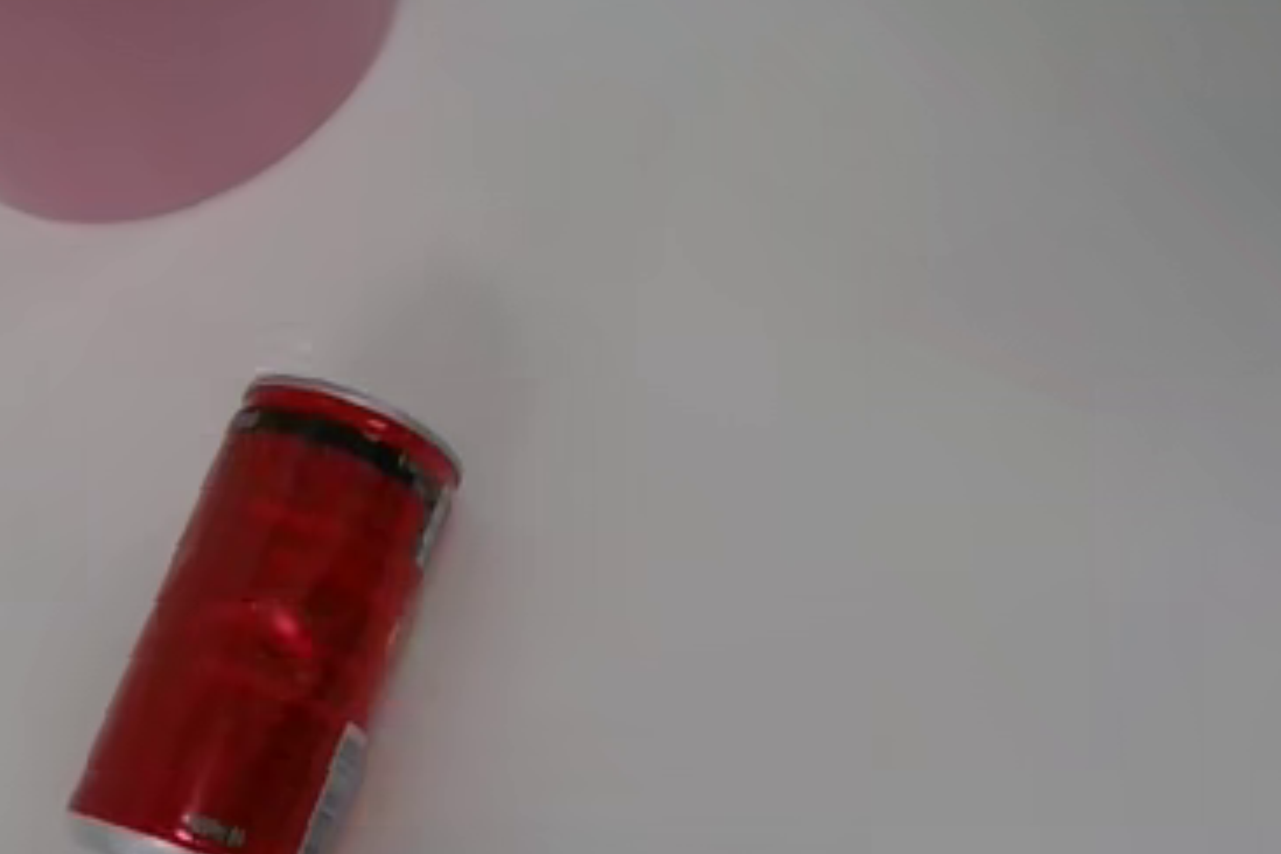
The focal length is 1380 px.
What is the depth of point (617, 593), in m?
0.309
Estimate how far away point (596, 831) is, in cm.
29.1
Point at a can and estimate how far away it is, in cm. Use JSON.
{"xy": [267, 638], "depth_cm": 27.9}
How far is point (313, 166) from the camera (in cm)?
37.5
